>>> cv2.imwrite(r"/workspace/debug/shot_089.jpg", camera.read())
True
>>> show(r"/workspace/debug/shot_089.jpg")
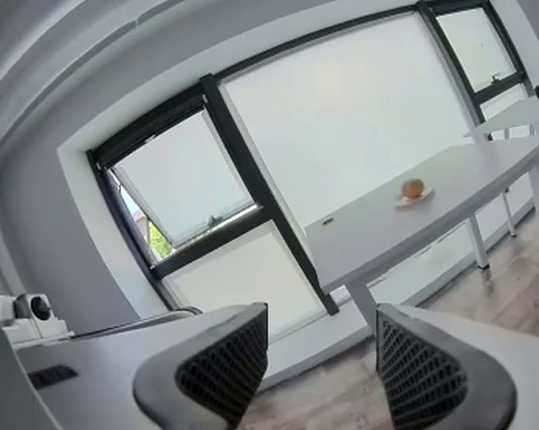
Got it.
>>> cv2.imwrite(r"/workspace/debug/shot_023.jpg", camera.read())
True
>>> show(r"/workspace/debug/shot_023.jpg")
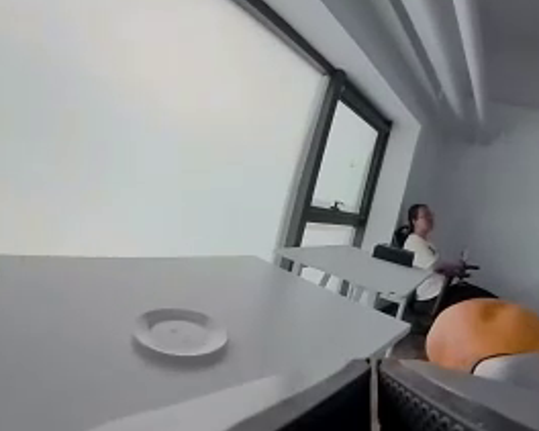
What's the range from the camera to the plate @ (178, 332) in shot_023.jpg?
Its depth is about 0.51 meters.
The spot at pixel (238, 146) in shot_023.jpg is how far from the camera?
Looks like 1.43 meters.
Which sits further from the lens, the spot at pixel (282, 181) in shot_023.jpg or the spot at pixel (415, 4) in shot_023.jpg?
Probably the spot at pixel (282, 181) in shot_023.jpg.
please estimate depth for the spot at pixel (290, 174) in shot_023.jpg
The depth is 1.74 meters.
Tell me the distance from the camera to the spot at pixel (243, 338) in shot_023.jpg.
Its depth is about 0.53 meters.
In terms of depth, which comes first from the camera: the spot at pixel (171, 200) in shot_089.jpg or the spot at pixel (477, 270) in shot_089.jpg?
The closer one is the spot at pixel (477, 270) in shot_089.jpg.
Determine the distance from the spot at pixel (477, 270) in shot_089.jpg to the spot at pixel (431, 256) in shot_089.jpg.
0.32 meters
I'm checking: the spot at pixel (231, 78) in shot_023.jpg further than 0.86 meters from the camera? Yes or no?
yes
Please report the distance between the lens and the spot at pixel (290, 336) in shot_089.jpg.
I'd say 1.50 meters.
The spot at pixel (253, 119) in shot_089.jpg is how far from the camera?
Depth: 1.36 meters.
